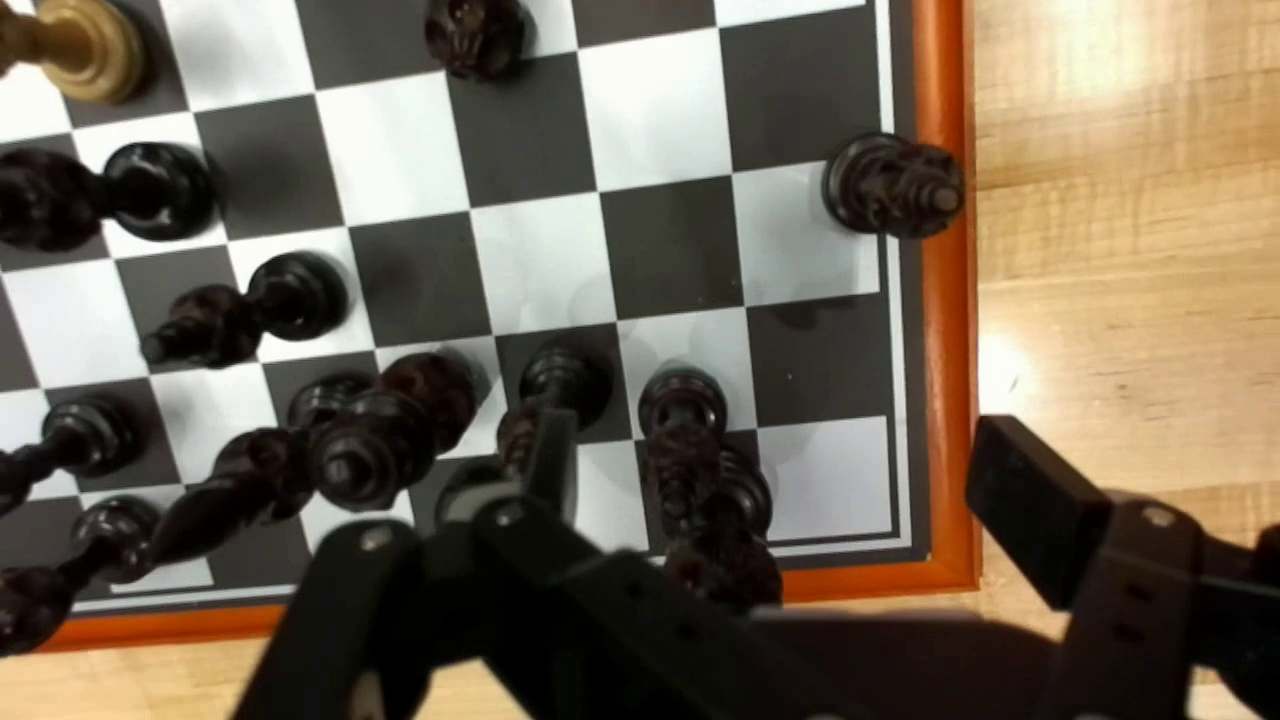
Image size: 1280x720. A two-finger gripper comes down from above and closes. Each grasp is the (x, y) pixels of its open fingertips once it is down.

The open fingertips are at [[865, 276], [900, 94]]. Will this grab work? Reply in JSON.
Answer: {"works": true}

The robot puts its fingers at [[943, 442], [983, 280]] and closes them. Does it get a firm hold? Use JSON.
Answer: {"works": false, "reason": "misses"}

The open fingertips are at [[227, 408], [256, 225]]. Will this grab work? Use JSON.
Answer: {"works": true}

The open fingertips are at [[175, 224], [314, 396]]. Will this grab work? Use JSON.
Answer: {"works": true}

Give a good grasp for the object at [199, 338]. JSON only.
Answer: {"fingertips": [[168, 247], [308, 383]]}

